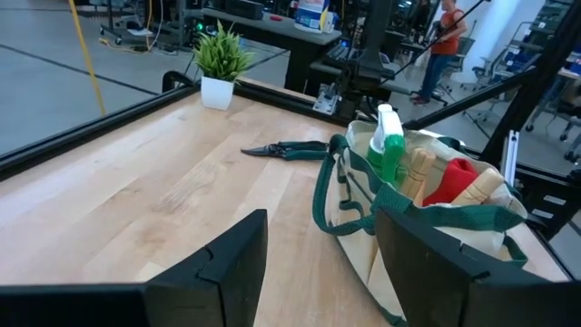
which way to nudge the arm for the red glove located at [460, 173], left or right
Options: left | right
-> right
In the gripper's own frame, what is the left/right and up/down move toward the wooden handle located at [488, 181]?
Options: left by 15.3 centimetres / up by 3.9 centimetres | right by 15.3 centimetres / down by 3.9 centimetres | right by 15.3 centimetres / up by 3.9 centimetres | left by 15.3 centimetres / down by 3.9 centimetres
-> right by 15.3 centimetres / down by 3.9 centimetres
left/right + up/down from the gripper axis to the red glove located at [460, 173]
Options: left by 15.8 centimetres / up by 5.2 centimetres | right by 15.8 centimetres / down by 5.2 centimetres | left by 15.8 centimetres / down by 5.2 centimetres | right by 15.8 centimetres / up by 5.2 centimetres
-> right by 15.8 centimetres / down by 5.2 centimetres
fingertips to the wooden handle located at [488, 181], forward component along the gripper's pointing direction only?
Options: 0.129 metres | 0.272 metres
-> 0.129 metres
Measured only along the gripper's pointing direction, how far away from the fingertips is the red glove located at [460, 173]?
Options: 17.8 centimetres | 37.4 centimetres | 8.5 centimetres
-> 17.8 centimetres
